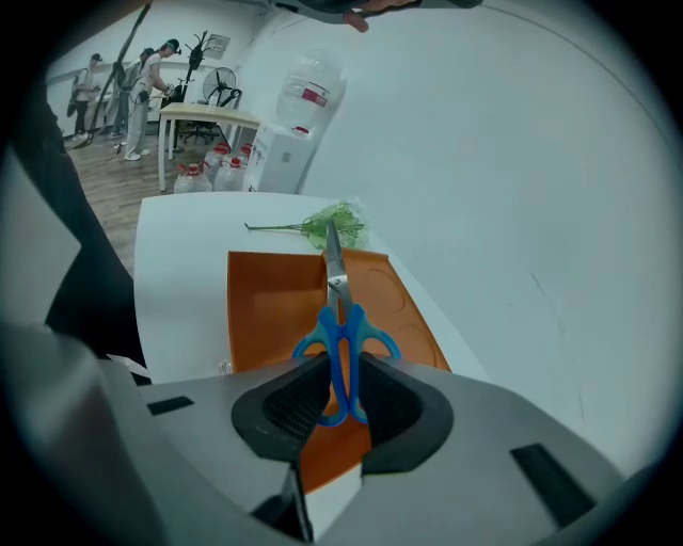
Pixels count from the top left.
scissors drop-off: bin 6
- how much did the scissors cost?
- Can't tell what the scissors cost from a photo.
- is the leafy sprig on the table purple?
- No, the leafy sprig is green.
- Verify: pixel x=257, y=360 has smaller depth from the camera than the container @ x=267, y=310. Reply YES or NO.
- YES
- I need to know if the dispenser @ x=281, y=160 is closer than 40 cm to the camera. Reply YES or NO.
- NO
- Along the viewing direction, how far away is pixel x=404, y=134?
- 52.0 cm
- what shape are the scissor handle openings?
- rounded, oval loops
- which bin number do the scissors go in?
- The scissors go in bin 6.
